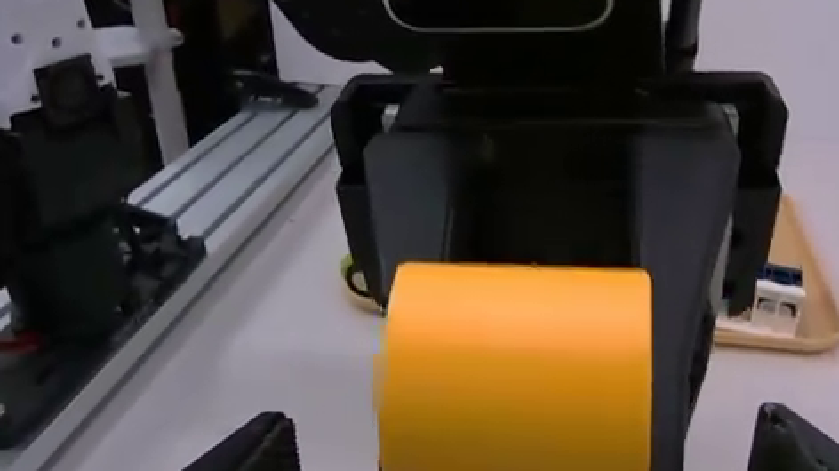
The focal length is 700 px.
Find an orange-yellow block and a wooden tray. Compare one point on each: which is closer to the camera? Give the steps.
Orange-yellow block: pixel (512, 422), depth ≈ 8.0 cm
Wooden tray: pixel (822, 324), depth ≈ 52.0 cm
Comparison: 8.0 < 52.0
Closer to the camera: orange-yellow block
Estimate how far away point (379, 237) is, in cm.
12.8
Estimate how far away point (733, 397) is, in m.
0.46
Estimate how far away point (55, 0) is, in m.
0.34
